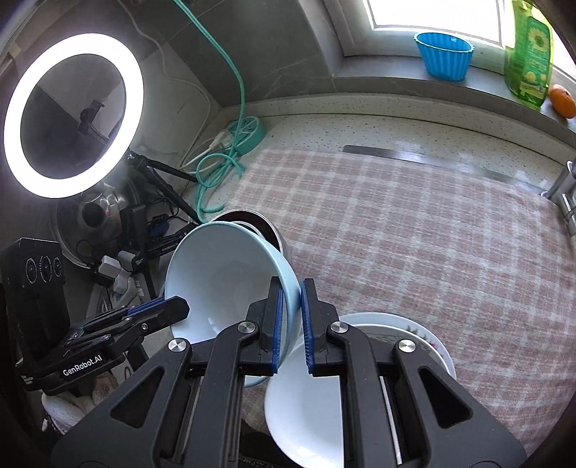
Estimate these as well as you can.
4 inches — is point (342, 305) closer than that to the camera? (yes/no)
no

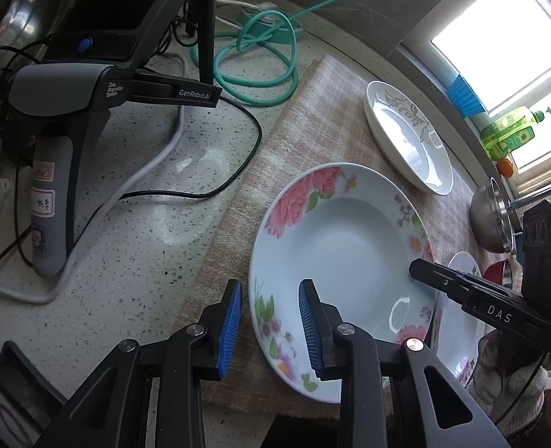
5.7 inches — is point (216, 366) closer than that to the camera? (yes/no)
yes

